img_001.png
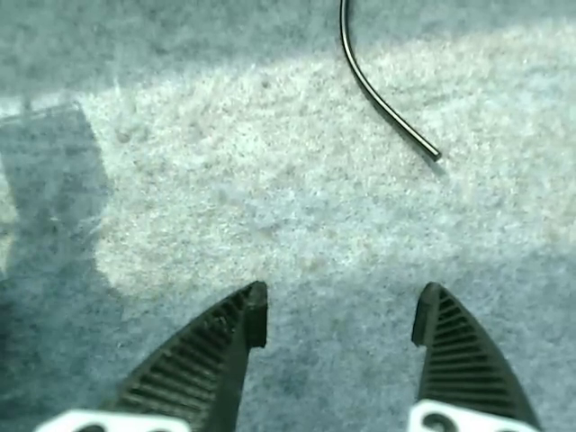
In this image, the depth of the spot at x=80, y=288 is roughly 14 cm.
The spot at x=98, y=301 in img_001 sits 14 cm from the camera.
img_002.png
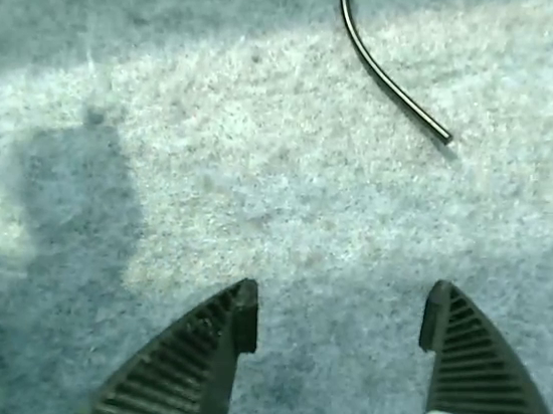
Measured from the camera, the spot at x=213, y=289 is 14 cm away.
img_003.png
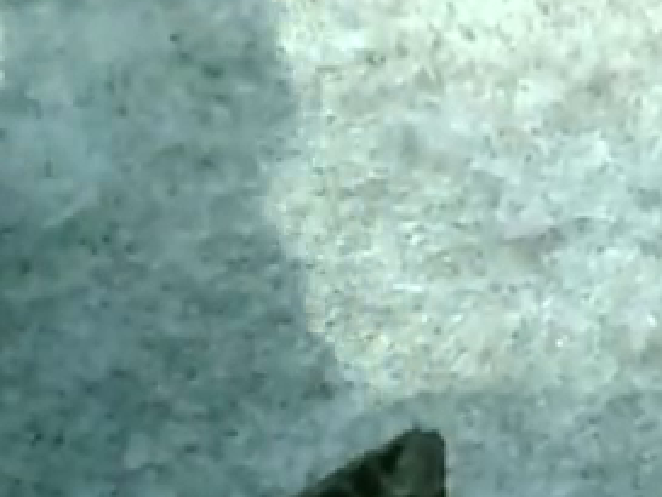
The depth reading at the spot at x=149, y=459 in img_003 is 14 cm.
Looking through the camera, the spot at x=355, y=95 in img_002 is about 15 cm away.
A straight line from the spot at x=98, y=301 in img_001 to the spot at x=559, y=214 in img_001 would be 16 cm long.
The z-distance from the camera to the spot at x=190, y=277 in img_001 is 14 cm.
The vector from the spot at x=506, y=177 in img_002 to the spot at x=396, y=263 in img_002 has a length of 4 cm.
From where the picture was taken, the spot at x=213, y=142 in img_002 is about 15 cm away.
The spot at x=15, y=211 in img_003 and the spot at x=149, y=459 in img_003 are 4 cm apart.
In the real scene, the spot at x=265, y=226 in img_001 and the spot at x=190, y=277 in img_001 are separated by 3 cm, point to point.
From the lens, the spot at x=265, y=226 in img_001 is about 14 cm away.
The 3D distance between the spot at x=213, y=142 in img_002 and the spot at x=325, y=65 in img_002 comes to 5 cm.
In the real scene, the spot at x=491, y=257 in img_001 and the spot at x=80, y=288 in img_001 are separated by 14 cm, point to point.
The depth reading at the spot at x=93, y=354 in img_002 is 14 cm.
